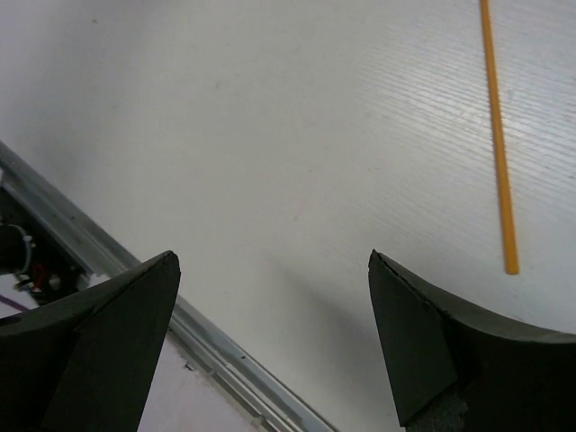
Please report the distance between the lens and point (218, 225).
Close to 0.332 metres.
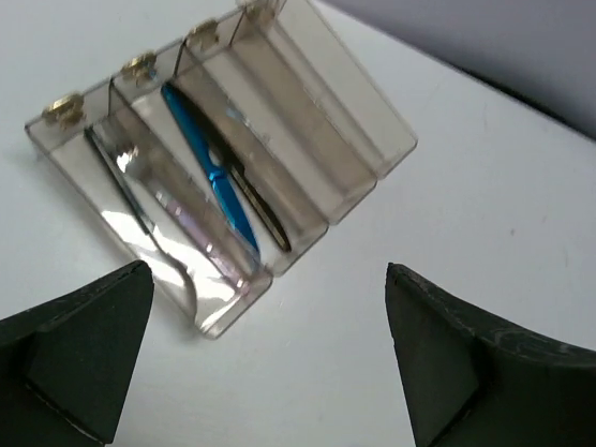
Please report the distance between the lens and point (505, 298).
Close to 0.565 metres.
